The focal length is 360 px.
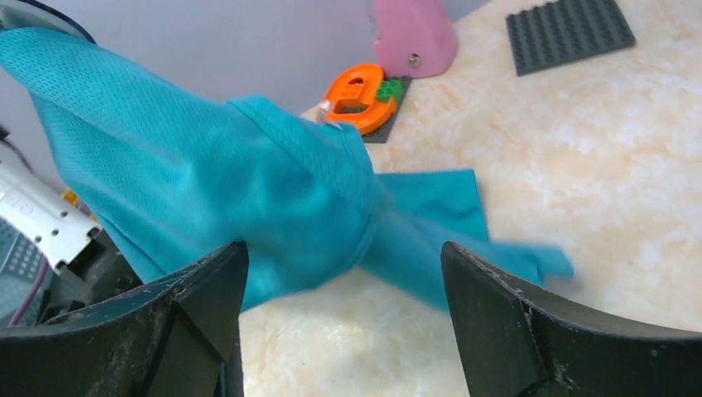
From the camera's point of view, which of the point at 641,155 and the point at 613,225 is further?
the point at 641,155

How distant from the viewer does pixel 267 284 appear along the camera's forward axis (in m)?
0.168

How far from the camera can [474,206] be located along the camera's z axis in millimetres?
384

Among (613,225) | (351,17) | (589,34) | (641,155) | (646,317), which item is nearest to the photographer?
(646,317)

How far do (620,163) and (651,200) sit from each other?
48mm

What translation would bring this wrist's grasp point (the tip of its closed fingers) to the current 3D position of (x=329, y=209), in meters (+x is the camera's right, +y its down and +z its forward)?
(-0.005, -0.017, 0.007)

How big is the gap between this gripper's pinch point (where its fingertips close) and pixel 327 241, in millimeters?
13

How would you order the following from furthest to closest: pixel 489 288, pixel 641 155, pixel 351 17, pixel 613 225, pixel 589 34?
1. pixel 351 17
2. pixel 589 34
3. pixel 641 155
4. pixel 613 225
5. pixel 489 288

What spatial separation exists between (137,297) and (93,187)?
84 millimetres

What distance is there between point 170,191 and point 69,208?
36.4 centimetres

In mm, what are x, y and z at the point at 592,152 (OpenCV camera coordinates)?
(251, -50, 369)

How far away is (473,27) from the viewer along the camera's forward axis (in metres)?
0.563

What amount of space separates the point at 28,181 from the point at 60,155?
0.369 m

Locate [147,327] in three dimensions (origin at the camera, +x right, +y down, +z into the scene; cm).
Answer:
(-4.3, 2.7, 7.6)

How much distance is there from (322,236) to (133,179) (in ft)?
0.262

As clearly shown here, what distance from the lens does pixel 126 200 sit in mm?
146

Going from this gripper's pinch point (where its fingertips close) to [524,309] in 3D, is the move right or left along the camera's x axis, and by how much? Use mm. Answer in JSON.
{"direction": "right", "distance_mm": 44}

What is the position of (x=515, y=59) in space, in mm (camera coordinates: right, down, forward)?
(221, -190, 479)

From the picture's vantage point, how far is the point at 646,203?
0.321 metres

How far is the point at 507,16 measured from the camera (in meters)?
0.531

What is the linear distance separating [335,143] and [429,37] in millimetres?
410

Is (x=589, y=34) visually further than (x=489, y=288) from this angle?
Yes

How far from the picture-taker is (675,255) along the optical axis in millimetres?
291

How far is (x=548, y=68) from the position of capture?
1.488 feet

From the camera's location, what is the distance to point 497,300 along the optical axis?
3.70 inches

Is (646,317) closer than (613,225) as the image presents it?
Yes

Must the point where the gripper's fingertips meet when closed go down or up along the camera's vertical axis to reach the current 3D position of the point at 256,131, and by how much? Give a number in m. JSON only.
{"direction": "up", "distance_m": 0.049}
